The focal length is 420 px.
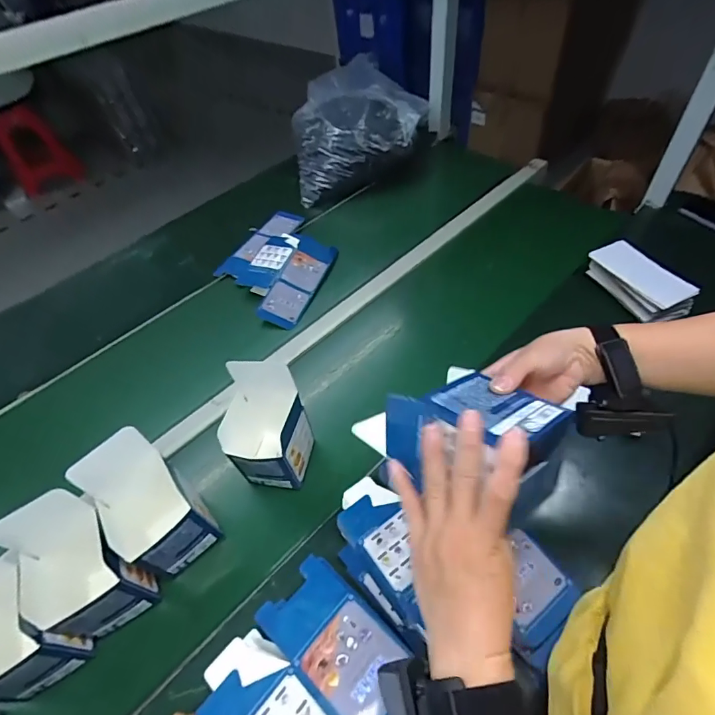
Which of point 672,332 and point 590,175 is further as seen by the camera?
point 590,175

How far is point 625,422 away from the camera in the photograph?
1.214 ft

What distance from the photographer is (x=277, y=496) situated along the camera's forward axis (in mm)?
651

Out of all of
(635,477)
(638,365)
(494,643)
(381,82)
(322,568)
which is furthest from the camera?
(381,82)

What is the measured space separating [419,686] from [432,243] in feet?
2.534

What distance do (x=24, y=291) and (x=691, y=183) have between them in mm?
2939

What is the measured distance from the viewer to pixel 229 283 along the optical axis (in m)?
0.849

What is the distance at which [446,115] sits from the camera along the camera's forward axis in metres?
1.117

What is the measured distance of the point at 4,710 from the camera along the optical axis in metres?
0.456

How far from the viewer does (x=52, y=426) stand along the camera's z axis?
688mm

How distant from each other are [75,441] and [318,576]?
507 mm

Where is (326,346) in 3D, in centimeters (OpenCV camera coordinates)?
(-5.7, -2.0, 78.3)

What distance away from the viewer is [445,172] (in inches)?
43.40

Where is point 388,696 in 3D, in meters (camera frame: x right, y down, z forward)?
(0.021, 0.235, 0.293)

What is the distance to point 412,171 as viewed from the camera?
1042mm

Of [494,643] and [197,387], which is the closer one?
[494,643]

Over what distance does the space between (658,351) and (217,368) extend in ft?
2.208

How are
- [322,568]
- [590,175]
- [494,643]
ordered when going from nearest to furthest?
[494,643], [322,568], [590,175]

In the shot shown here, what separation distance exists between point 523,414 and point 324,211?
819mm

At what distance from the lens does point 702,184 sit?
1.109 metres

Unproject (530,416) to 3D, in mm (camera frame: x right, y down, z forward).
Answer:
(130, 44, 319)

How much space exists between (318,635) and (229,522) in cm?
25.7
